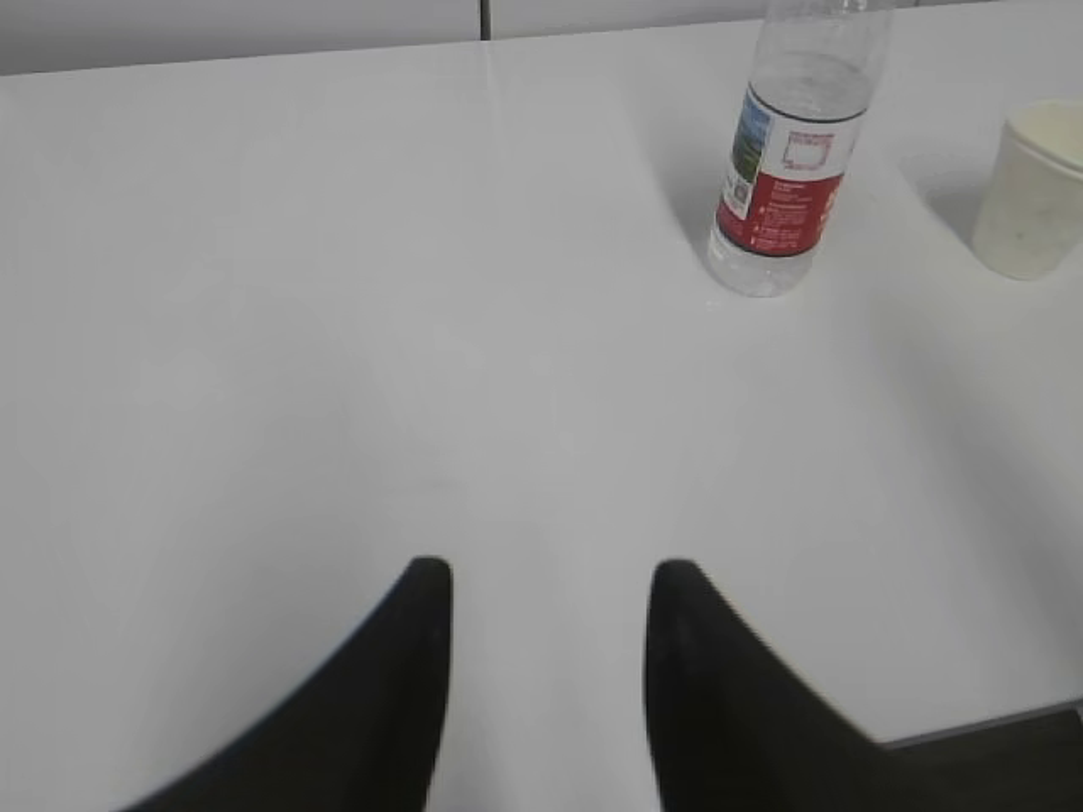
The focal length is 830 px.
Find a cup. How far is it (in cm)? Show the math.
Pixel: (1034, 186)
Opposite edges: (1027, 107), (1027, 279)
Span in pixels = 279 - 107 = 172 px
Actual span ≈ 9.7 cm
Depth = focal length × actual span / span in pixels = 830 × 9.7 / 172 = 46.8 cm
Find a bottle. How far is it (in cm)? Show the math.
Pixel: (786, 161)
Opposite edges: (737, 127), (850, 156)
Span in pixels = √((850 - 737)² + (156 - 127)²) = 117 px
Actual span ≈ 5.8 cm
Depth = focal length × actual span / span in pixels = 830 × 5.8 / 117 = 41.1 cm
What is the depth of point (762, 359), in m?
0.45
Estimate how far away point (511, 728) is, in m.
0.33
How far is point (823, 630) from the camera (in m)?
0.35
